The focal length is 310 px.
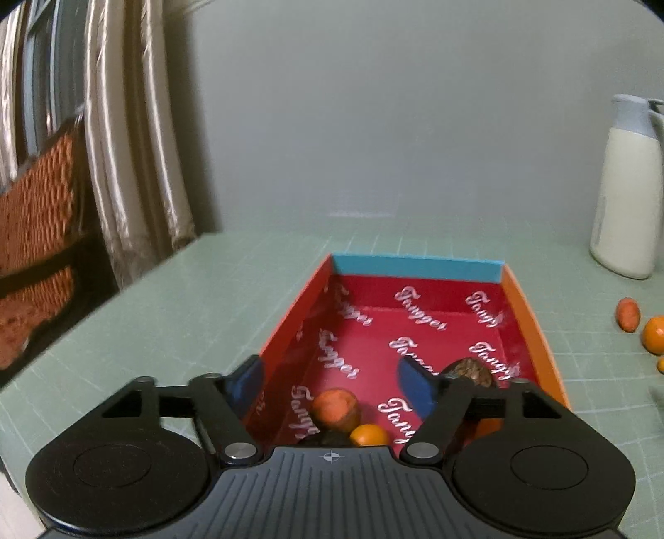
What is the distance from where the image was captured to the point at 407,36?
1.189ft

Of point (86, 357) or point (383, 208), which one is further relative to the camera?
point (383, 208)

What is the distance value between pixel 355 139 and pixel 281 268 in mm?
254

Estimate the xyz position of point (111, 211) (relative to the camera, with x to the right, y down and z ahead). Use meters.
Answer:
(-0.449, -0.153, 0.508)

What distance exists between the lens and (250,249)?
48.2 cm

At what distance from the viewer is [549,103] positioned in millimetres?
333

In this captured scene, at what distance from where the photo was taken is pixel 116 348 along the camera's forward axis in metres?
0.269

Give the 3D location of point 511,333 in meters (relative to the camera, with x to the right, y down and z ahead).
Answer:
(0.143, 0.037, 0.215)

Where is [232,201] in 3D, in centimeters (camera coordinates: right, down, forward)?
(-20.5, -17.7, 60.6)

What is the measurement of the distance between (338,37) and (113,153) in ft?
1.520

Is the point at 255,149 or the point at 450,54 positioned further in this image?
the point at 255,149

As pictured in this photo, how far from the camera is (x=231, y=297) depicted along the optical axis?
350 millimetres

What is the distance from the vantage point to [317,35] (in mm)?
401

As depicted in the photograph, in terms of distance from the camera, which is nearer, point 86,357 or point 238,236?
point 86,357

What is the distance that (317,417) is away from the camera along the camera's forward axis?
167 mm

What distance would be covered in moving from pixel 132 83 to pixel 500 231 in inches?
29.96

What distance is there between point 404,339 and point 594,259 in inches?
14.70

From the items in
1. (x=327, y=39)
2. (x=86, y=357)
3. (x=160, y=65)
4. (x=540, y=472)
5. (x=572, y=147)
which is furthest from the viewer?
(x=160, y=65)

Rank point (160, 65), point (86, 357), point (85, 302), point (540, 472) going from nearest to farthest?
1. point (540, 472)
2. point (86, 357)
3. point (160, 65)
4. point (85, 302)

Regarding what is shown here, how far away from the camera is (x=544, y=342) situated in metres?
0.153

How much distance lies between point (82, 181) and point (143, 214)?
24.0cm

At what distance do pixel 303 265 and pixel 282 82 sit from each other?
1.124ft

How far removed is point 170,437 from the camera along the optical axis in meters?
0.060
